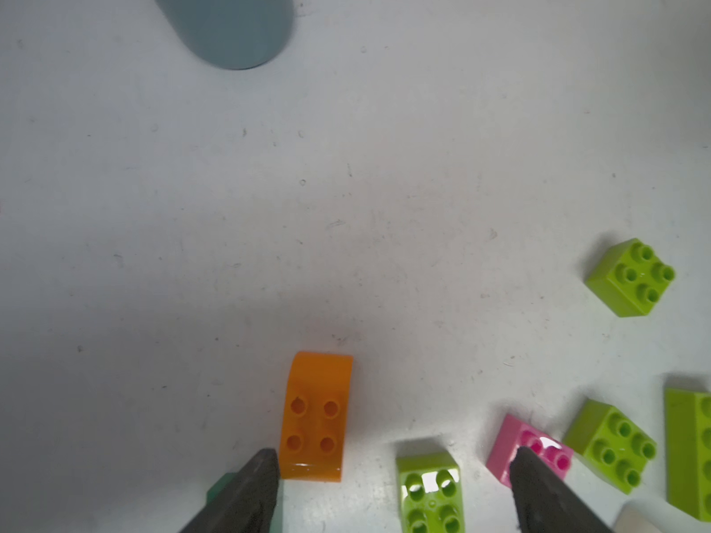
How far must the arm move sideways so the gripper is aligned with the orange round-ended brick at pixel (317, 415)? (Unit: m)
0.031 metres to the left

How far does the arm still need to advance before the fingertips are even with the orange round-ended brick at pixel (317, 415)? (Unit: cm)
4.5 centimetres

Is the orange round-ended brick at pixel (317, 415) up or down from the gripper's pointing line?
down

